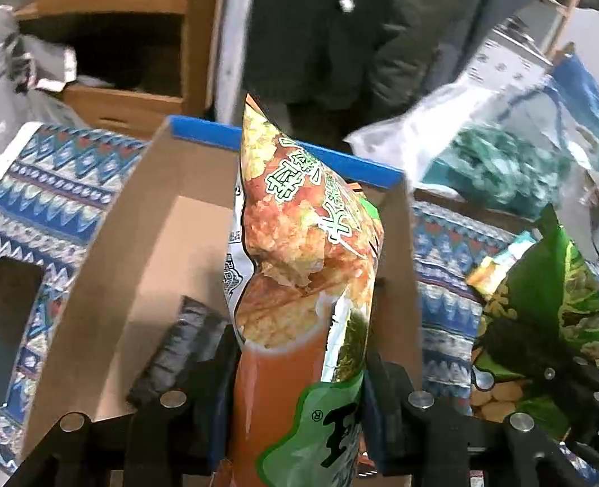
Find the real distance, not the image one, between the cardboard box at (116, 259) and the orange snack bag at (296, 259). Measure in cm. 21.1 cm
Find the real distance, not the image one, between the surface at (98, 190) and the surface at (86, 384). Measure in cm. 23.9 cm
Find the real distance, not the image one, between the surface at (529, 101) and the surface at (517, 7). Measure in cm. 18.1 cm
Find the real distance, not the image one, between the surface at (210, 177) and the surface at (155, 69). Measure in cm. 61.6 cm
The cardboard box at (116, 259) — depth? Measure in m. 0.251 m
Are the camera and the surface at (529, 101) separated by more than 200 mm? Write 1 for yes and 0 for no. 1
